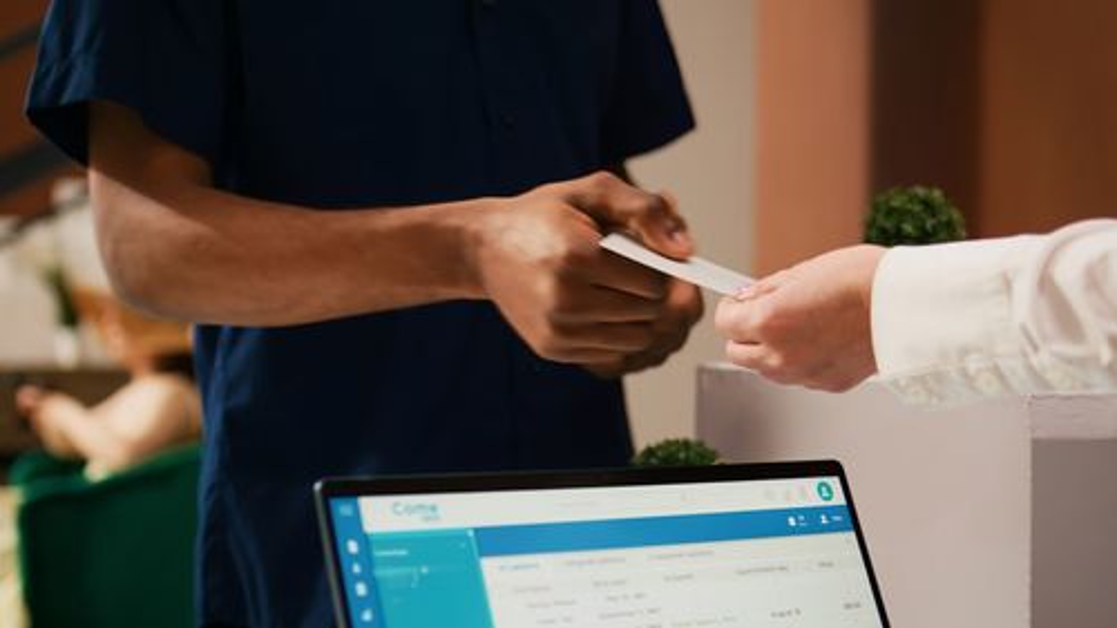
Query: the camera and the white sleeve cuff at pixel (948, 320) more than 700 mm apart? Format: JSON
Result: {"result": true}
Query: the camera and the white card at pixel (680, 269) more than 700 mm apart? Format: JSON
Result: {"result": true}
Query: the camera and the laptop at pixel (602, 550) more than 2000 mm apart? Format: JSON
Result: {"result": false}
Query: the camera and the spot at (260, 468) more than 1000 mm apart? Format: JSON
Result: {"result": true}
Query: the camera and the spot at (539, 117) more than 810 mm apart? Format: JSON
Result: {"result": true}
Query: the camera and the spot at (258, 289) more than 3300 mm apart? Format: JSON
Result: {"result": false}
